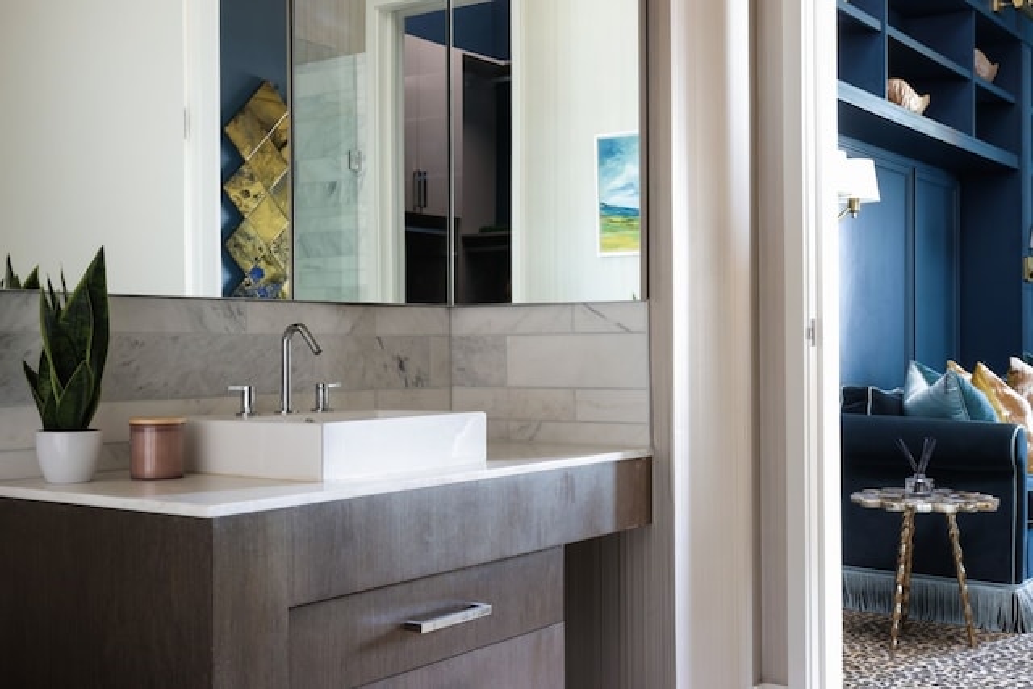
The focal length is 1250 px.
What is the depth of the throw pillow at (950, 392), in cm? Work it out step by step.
Opposite edges: (903, 406), (998, 417)
True size ~ 35.1 cm
Size in the image = sqrt((998 - 903)**2 + (417 - 406)**2) = 96 px
Depth = focal length * true size / size in the image = 1250 * 35.1 / 96 = 457.0 cm
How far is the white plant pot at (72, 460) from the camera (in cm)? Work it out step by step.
Opposite edges: (35, 450), (100, 450)
True size ~ 10.2 cm
Size in the image = 100 - 35 = 65 px
Depth = focal length * true size / size in the image = 1250 * 10.2 / 65 = 196.2 cm
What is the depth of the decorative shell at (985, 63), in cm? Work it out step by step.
Opposite edges: (973, 51), (998, 71)
True size ~ 17.2 cm
Size in the image = sqrt((998 - 973)**2 + (71 - 51)**2) = 32 px
Depth = focal length * true size / size in the image = 1250 * 17.2 / 32 = 671.9 cm
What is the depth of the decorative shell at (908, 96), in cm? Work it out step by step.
Opposite edges: (886, 84), (928, 106)
True size ~ 21.4 cm
Size in the image = sqrt((928 - 886)**2 + (106 - 84)**2) = 47 px
Depth = focal length * true size / size in the image = 1250 * 21.4 / 47 = 569.1 cm
